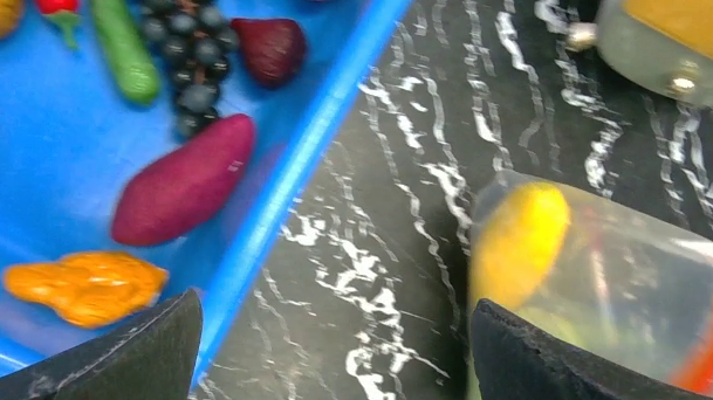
**Question:** How far the fingers are from the blue plastic tub located at [61, 138]? I need it in centimetres. Digits only.
**Answer:** 27.5

